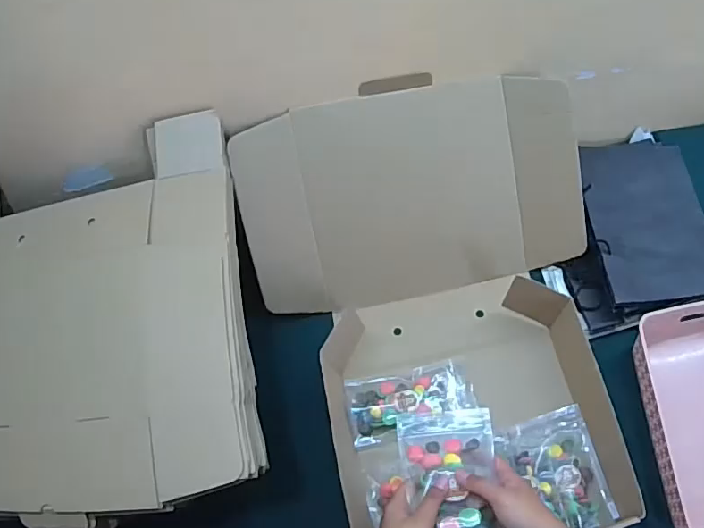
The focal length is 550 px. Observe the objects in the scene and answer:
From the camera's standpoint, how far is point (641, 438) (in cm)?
63.5

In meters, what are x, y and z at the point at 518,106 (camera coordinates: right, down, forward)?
(0.233, -0.223, 0.728)

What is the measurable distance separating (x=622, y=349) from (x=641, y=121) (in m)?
0.429

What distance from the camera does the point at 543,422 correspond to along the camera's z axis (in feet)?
2.146

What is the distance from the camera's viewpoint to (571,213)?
2.444ft

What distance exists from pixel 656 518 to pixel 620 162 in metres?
0.555

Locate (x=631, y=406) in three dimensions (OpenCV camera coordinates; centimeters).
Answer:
(37.4, 20.7, 67.0)

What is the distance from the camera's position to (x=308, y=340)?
0.804 m

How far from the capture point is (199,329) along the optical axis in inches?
22.43

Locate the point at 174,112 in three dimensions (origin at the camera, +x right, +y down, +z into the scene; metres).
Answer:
(-0.252, -0.198, 0.709)

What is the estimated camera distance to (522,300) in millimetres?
737

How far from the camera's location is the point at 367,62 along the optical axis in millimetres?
716

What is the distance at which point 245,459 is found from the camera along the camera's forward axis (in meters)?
0.505

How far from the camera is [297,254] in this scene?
0.773 m
